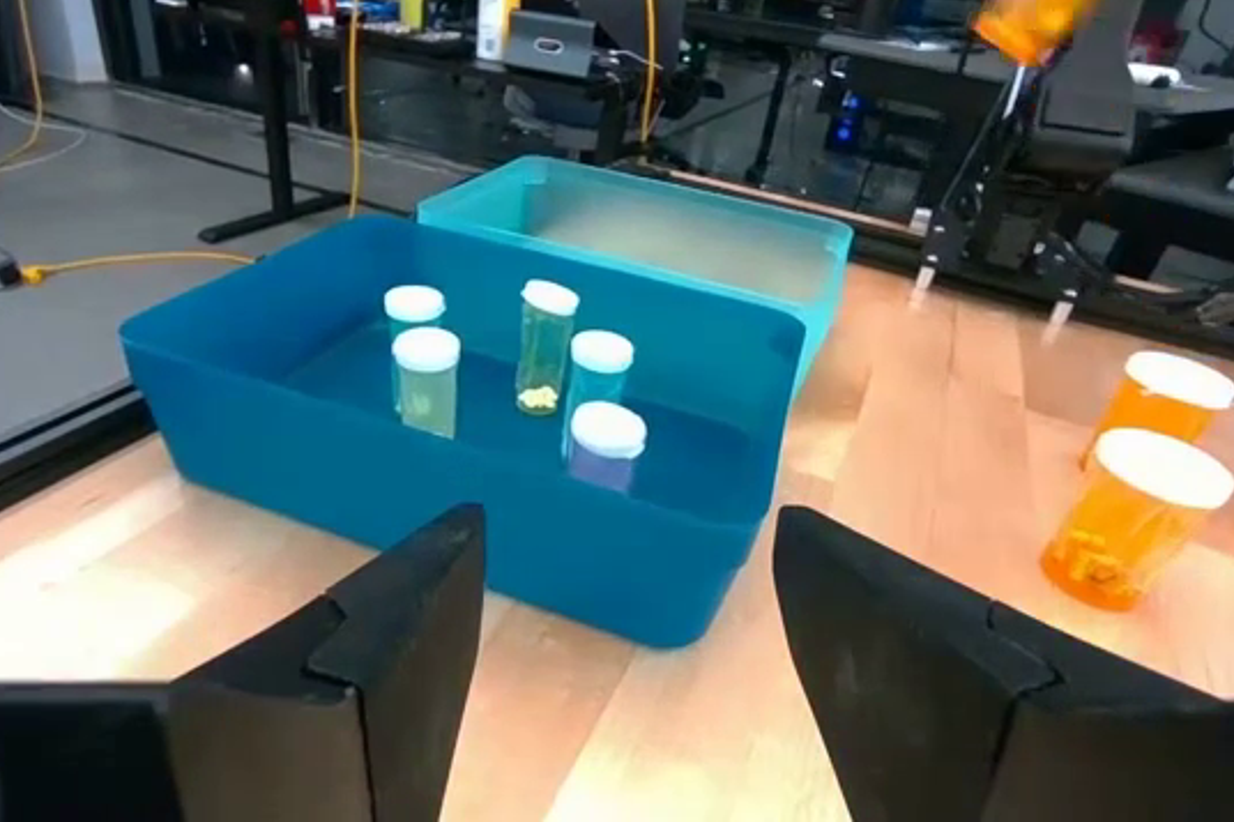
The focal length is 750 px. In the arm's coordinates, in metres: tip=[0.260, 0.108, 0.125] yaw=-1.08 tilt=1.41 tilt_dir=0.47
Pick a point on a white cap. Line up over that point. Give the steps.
White cap: at (1168, 468)
Where the gripper would land: below the picture
Offset right in the picture ~ 0.235 m
Offset up in the picture ~ 0.156 m
Picture right, in the arm's axes = (cos(yaw), sin(yaw)) = (cos(-1.08), sin(-1.08)) = (0.471, -0.882)
Picture up, in the arm's axes = (-sin(yaw), cos(yaw)) = (0.882, 0.471)
Move = offset right * picture right + offset up * picture up = 0.235 * (0.471, -0.882) + 0.156 * (0.882, 0.471) = (0.248, -0.134) m
New position = tip + move = (0.260, 0.108) + (0.248, -0.134) = (0.508, -0.026) m
Length of the move = sqrt(0.248**2 + (-0.134)**2) = 0.282 m
Lined up to begin with (within 0.02 m)? 0.282 >= 0.02, so no
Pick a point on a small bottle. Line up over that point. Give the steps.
Small bottle: at (549, 302)
Where the gripper would land: below the picture
Offset right in the picture ~ -0.010 m
Offset up in the picture ~ 0.253 m
Picture right, in the arm's axes = (cos(yaw), sin(yaw)) = (cos(-1.08), sin(-1.08)) = (0.471, -0.882)
Picture up, in the arm's axes = (-sin(yaw), cos(yaw)) = (0.882, 0.471)
Move = offset right * picture right + offset up * picture up = -0.010 * (0.471, -0.882) + 0.253 * (0.882, 0.471) = (0.218, 0.128) m
New position = tip + move = (0.260, 0.108) + (0.218, 0.128) = (0.478, 0.236) m
Length of the move = sqrt(0.218**2 + 0.128**2) = 0.253 m
Lined up to begin with (within 0.02 m)? 0.253 >= 0.02, so no
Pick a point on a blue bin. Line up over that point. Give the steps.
Blue bin: at (259, 358)
Where the gripper would land: below the picture
Offset right in the picture ~ -0.147 m
Offset up in the picture ~ 0.245 m
Picture right, in the arm's axes = (cos(yaw), sin(yaw)) = (cos(-1.08), sin(-1.08)) = (0.471, -0.882)
Picture up, in the arm's axes = (-sin(yaw), cos(yaw)) = (0.882, 0.471)
Move = offset right * picture right + offset up * picture up = -0.147 * (0.471, -0.882) + 0.245 * (0.882, 0.471) = (0.147, 0.245) m
New position = tip + move = (0.260, 0.108) + (0.147, 0.245) = (0.407, 0.353) m
Length of the move = sqrt(0.147**2 + 0.245**2) = 0.286 m
Lined up to begin with (within 0.02 m)? 0.286 >= 0.02, so no
